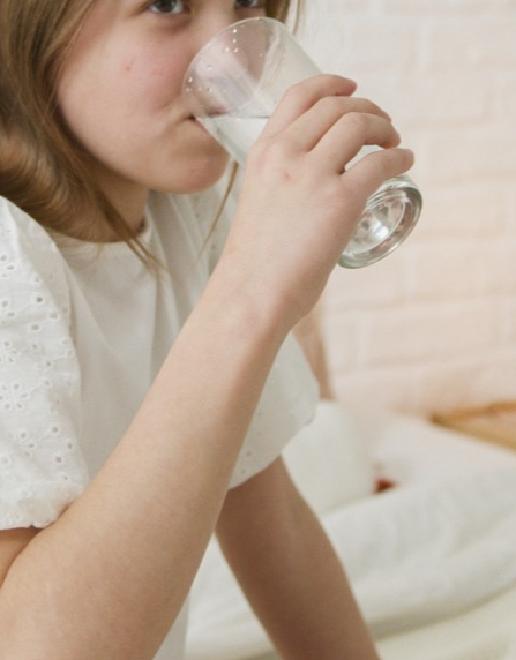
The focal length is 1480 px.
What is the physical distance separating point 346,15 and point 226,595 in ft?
3.97

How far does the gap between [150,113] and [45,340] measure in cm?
18

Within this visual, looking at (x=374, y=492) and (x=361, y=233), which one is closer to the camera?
(x=361, y=233)

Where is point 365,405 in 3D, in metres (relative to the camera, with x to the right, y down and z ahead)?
(0.18, 0.13, 2.46)

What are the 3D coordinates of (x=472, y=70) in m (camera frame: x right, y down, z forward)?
(0.36, -0.43, 2.50)

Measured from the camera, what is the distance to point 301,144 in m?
0.77

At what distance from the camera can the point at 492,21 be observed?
2.50m

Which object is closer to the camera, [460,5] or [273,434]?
[273,434]

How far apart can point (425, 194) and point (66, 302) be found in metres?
1.64

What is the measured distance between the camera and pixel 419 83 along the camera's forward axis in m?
2.45

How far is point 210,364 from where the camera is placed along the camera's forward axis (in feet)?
2.42

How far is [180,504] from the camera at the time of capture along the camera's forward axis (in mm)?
715

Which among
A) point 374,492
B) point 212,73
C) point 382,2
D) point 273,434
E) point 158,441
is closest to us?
point 158,441

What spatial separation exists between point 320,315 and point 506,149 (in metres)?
0.61

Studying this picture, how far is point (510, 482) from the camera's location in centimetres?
173

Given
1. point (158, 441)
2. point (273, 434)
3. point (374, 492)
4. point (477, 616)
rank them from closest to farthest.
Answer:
point (158, 441) < point (273, 434) < point (477, 616) < point (374, 492)

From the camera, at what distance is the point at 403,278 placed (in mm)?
2477

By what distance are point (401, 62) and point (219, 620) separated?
4.18 ft

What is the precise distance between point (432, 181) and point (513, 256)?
218 millimetres

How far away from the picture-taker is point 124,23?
2.98ft

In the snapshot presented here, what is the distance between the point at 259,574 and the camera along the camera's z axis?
1.07 meters

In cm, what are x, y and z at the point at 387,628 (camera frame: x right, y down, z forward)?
(13, 29, 146)

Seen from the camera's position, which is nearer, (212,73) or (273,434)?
(212,73)
